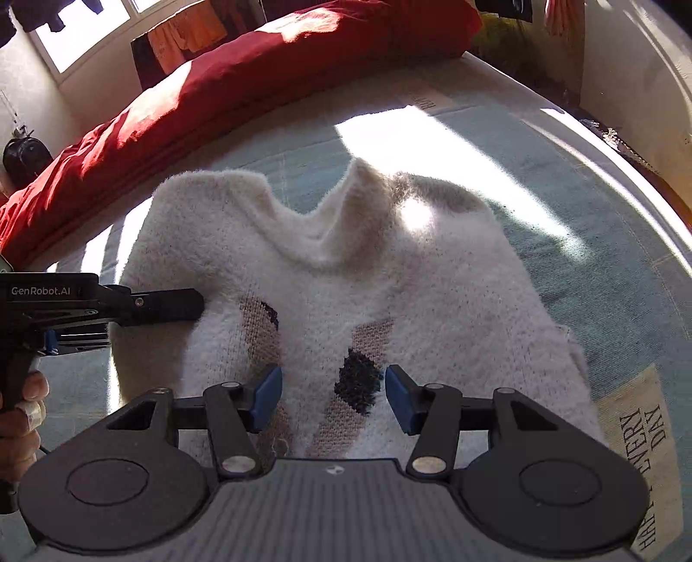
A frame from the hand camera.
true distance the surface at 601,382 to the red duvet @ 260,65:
67.6 cm
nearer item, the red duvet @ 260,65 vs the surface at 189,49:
The red duvet @ 260,65
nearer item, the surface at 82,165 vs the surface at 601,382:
The surface at 601,382
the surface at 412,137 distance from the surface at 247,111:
35.8 cm
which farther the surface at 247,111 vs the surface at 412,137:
The surface at 247,111
